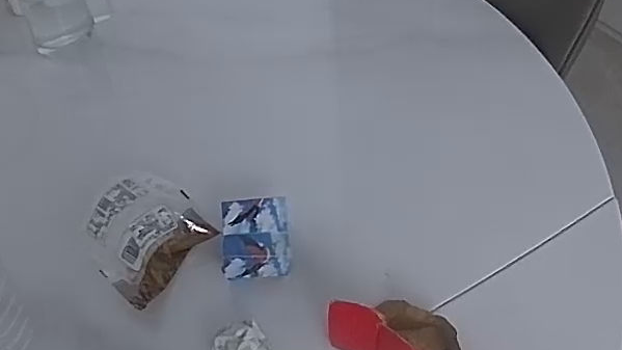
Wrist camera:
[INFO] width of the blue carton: 5 cm
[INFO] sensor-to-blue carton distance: 48 cm
